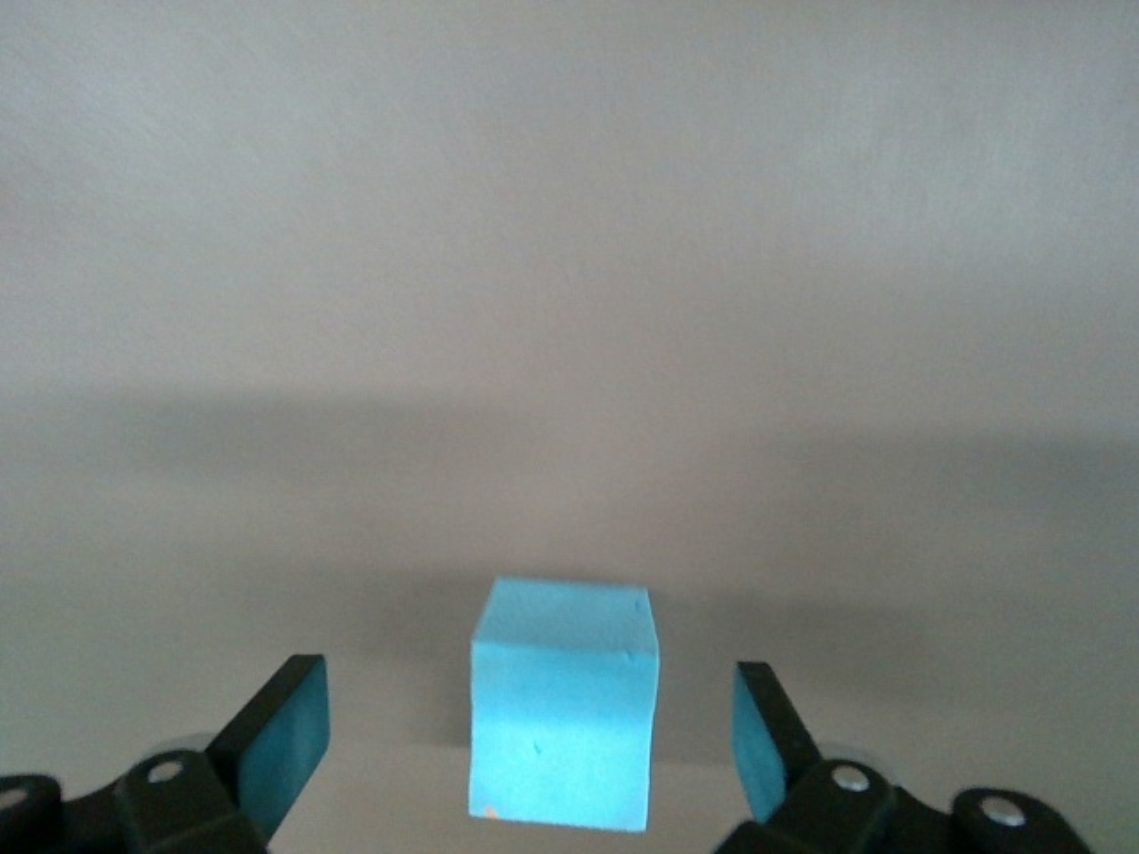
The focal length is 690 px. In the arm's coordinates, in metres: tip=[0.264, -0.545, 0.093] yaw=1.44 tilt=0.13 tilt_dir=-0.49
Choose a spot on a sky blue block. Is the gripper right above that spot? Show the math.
Sky blue block: at (563, 701)
Spot straight below the gripper: (559, 547)
Gap right in the image ≈ 0.005 m
Gap up in the image ≈ -0.029 m
Image right, in the arm's axes = (cos(yaw), sin(yaw)) = (cos(1.44), sin(1.44)) = (0.130, 0.991)
Image up, in the arm's axes = (-sin(yaw), cos(yaw)) = (-0.991, 0.130)
Move = gap right × image right + gap up × image up = 0.005 × (0.130, 0.991) + (-0.029) × (-0.991, 0.130) = (0.029, 0.001) m
Target = tip + move = (0.264, -0.545) + (0.029, 0.001) = (0.293, -0.544) m
Length of the move = √(0.029² + 0.001²) = 0.029 m
Lined up (within 0.02 m)? 0.029 ≥ 0.02, so no
